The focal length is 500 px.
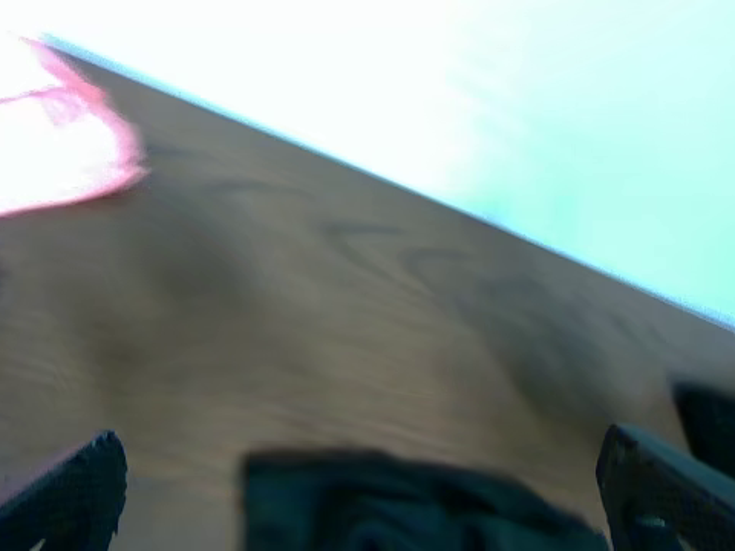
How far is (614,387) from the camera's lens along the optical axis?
1.969ft

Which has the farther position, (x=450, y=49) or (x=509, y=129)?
(x=509, y=129)

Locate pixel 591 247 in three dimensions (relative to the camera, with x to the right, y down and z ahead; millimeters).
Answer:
(299, -38, 673)

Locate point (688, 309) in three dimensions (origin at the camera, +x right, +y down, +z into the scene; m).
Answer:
(0.502, 0.054, 0.791)

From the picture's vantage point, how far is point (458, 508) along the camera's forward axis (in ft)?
1.323

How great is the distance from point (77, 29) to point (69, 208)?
0.579 ft

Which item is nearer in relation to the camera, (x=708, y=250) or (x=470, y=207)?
(x=470, y=207)

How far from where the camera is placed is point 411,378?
1.488 feet

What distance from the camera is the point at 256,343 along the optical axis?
1.286ft

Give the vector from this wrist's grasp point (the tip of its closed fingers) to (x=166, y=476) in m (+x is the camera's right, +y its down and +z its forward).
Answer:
(-0.126, 0.096, 0.220)

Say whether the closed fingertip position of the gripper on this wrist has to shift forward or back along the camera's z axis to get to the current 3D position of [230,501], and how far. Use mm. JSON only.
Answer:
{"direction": "forward", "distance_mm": 233}

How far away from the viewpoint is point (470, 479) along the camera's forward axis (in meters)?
0.433

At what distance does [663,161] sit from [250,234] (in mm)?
445

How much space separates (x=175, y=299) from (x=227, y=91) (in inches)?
8.73

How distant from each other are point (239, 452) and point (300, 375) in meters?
0.077

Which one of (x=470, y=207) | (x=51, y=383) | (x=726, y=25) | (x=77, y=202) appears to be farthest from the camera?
(x=470, y=207)

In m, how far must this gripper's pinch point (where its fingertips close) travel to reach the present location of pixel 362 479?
0.310

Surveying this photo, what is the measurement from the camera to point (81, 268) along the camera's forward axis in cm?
35.0

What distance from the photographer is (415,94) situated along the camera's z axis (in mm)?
479

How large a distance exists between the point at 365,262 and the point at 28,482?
0.426 m

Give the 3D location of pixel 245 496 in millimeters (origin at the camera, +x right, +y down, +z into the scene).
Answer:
(-83, 151, 335)

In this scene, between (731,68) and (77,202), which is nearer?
(77,202)

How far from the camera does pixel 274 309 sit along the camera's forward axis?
0.415m

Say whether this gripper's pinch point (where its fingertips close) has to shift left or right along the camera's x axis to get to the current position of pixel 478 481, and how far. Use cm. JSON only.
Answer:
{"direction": "right", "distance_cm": 10.0}

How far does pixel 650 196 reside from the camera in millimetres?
590

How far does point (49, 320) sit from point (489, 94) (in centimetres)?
41.6

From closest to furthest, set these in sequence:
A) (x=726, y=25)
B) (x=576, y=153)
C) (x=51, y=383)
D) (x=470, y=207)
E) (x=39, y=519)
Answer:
(x=39, y=519) → (x=51, y=383) → (x=726, y=25) → (x=576, y=153) → (x=470, y=207)
